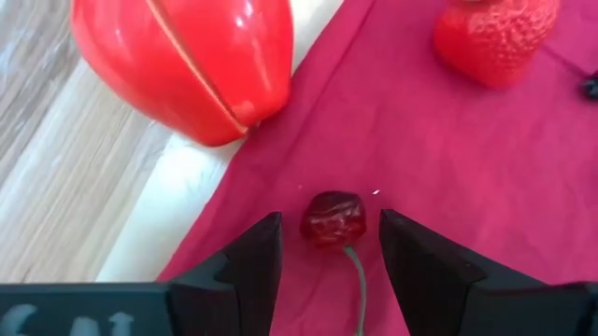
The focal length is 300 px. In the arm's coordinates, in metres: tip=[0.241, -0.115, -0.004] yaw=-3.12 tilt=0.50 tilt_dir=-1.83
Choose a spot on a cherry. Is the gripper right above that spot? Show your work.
Cherry: at (333, 217)
Spot straight below the gripper: (330, 223)
Offset right in the picture ~ 0.000 m
Offset up in the picture ~ 0.002 m
Picture right, in the arm's axes = (cos(yaw), sin(yaw)) = (cos(-3.12), sin(-3.12)) = (-1.000, -0.022)
Picture up, in the arm's axes = (-sin(yaw), cos(yaw)) = (0.022, -1.000)
Move = offset right * picture right + offset up * picture up = 0.000 * (-1.000, -0.022) + 0.002 * (0.022, -1.000) = (0.000, -0.002) m
Target = tip + move = (0.241, -0.115) + (0.000, -0.002) = (0.241, -0.117) m
Length of the move = sqrt(0.000**2 + (-0.002)**2) = 0.002 m
Lined up (within 0.02 m)? 0.002 < 0.02, so yes
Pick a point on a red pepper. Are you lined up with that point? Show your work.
Red pepper: at (192, 61)
Spot straight below the gripper: (330, 223)
Offset right in the picture ~ -0.043 m
Offset up in the picture ~ 0.041 m
Picture right, in the arm's axes = (cos(yaw), sin(yaw)) = (cos(-3.12), sin(-3.12)) = (-1.000, -0.022)
Picture up, in the arm's axes = (-sin(yaw), cos(yaw)) = (0.022, -1.000)
Move = offset right * picture right + offset up * picture up = -0.043 * (-1.000, -0.022) + 0.041 * (0.022, -1.000) = (0.044, -0.040) m
Target = tip + move = (0.241, -0.115) + (0.044, -0.040) = (0.285, -0.155) m
Length of the move = sqrt(0.044**2 + (-0.040)**2) = 0.059 m
Lined up (within 0.02 m)? 0.059 >= 0.02, so no
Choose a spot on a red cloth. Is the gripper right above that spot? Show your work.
Red cloth: at (486, 160)
Spot straight below the gripper: (330, 223)
Offset right in the picture ~ 0.068 m
Offset up in the picture ~ 0.026 m
Picture right, in the arm's axes = (cos(yaw), sin(yaw)) = (cos(-3.12), sin(-3.12)) = (-1.000, -0.022)
Picture up, in the arm's axes = (-sin(yaw), cos(yaw)) = (0.022, -1.000)
Move = offset right * picture right + offset up * picture up = 0.068 * (-1.000, -0.022) + 0.026 * (0.022, -1.000) = (-0.067, -0.027) m
Target = tip + move = (0.241, -0.115) + (-0.067, -0.027) = (0.174, -0.142) m
Length of the move = sqrt((-0.067)**2 + (-0.027)**2) = 0.072 m
Lined up (within 0.02 m)? 0.072 >= 0.02, so no
